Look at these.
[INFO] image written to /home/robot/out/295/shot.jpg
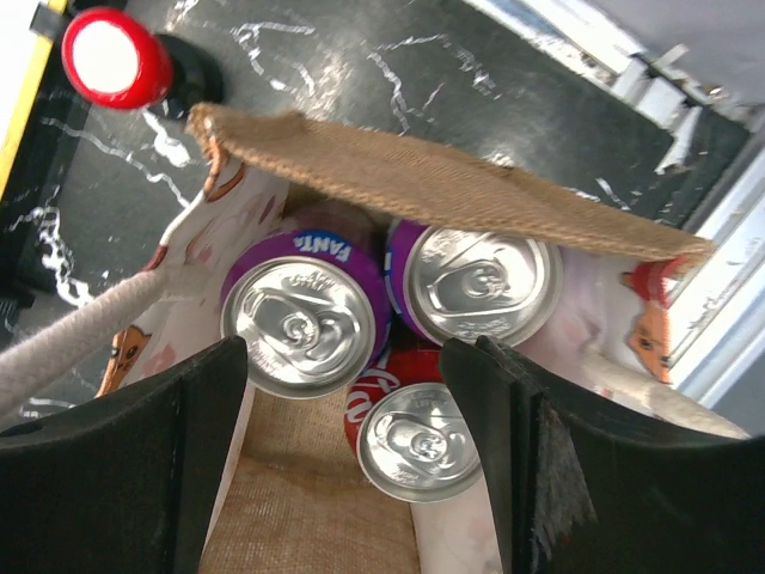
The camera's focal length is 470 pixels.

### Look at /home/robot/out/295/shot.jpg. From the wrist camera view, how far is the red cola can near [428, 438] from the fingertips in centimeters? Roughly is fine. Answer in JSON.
{"answer_cm": 5}

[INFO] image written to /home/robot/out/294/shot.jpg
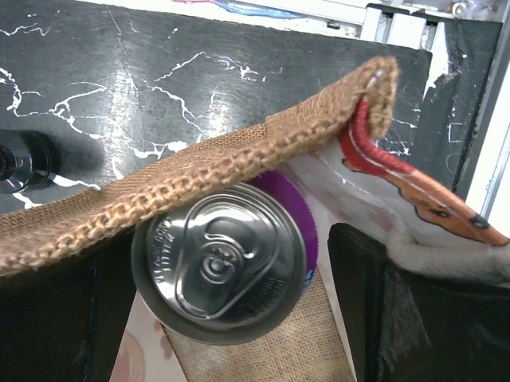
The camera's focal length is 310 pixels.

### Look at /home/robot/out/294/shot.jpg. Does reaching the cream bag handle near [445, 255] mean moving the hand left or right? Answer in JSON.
{"answer": "right"}

